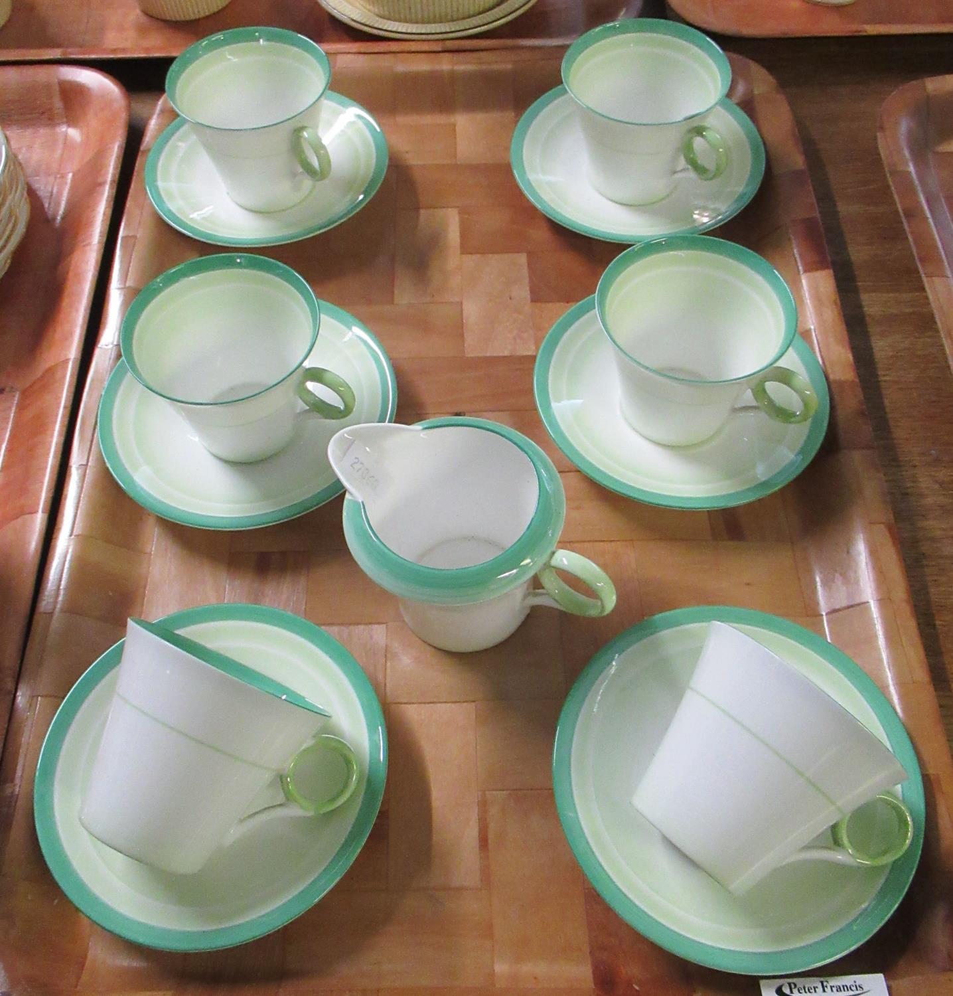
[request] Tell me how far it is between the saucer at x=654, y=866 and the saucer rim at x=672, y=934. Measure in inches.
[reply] 1.0 inches
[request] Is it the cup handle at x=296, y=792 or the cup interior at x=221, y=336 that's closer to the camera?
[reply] the cup handle
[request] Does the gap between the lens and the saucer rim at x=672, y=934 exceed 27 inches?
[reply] no
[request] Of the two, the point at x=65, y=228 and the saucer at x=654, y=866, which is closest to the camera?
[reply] the saucer at x=654, y=866
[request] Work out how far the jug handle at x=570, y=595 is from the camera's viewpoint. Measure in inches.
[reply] 19.9 inches
